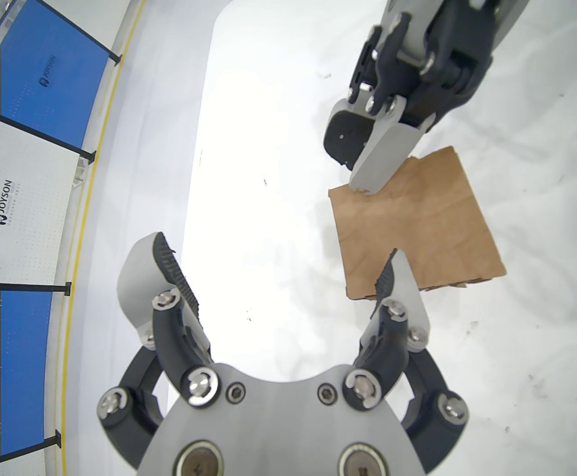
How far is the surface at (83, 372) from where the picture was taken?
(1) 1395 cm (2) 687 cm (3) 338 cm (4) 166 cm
4
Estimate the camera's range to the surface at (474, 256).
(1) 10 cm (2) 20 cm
1
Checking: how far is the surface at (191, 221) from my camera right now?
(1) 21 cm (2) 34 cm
2
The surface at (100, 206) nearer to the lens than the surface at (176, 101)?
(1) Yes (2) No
2
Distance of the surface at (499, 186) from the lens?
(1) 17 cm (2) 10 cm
1
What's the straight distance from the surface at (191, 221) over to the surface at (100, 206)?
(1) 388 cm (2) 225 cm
2
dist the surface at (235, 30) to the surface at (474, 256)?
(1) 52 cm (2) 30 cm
1
